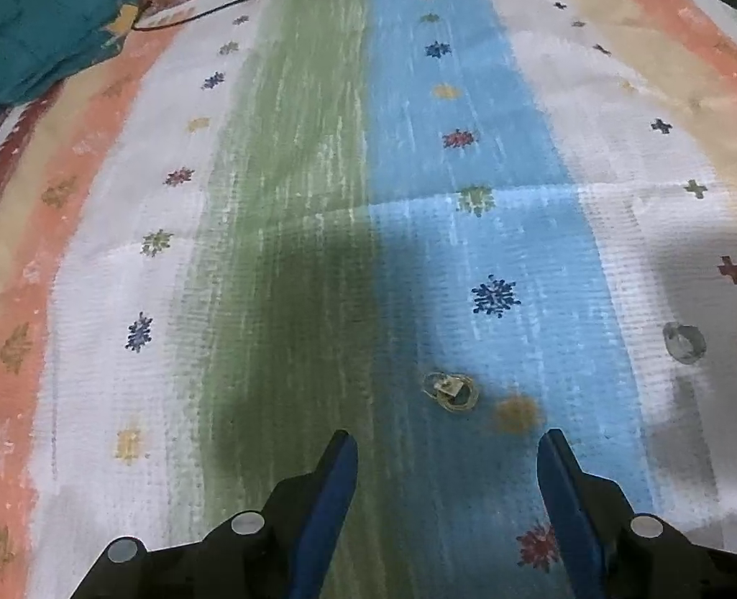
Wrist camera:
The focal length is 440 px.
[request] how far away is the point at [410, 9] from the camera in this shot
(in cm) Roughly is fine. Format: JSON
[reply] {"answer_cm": 36}
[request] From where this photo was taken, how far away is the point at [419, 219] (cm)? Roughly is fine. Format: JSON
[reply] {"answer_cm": 23}
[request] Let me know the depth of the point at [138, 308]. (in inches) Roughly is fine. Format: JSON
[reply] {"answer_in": 9}
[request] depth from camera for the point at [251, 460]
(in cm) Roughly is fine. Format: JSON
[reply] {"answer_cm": 18}
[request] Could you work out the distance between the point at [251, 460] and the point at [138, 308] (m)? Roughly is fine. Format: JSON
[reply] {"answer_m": 0.11}
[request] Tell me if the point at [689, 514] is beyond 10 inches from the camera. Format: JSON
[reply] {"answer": false}
